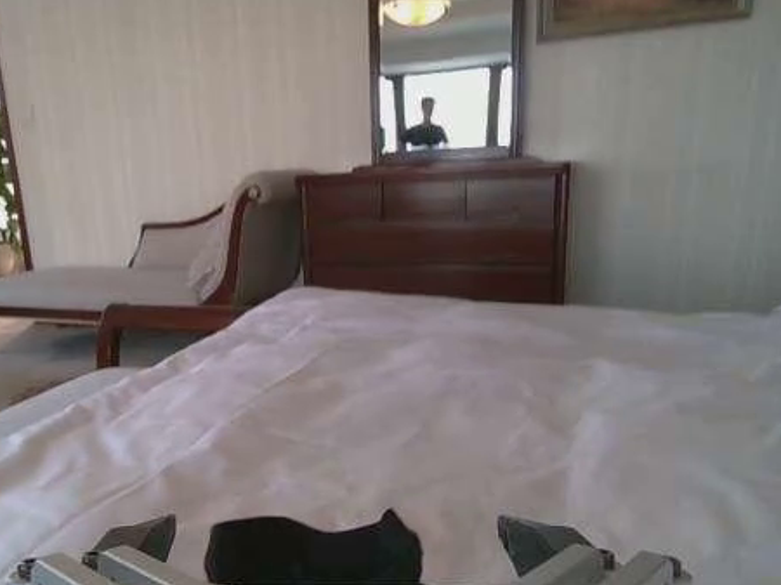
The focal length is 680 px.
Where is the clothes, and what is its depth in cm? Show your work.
Pixel: (280, 551)
Edges: (207, 550), (422, 547)
Size in pixels = √((422 − 207)² + (550 − 547)²) = 215 px
Actual size ≈ 13.2 cm
Distance from the camera = focal length × actual size ÷ size in pixels = 680 × 13.2 ÷ 215 = 41.7 cm
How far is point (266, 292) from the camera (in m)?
3.306
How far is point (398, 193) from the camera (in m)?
2.876
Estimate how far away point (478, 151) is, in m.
3.127
